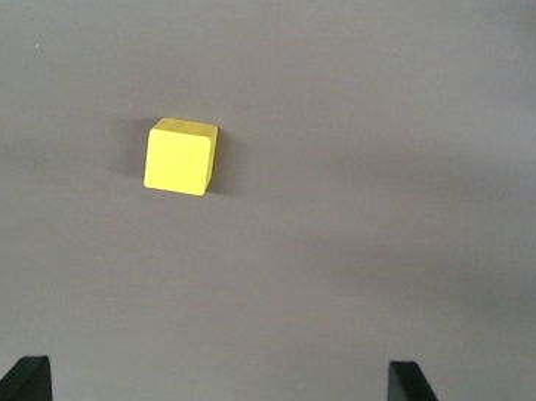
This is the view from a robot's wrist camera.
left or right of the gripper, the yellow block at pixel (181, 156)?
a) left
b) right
a
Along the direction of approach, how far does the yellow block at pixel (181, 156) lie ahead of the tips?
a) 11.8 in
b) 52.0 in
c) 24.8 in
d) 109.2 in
a
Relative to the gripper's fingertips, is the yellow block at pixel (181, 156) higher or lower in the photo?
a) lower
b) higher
b
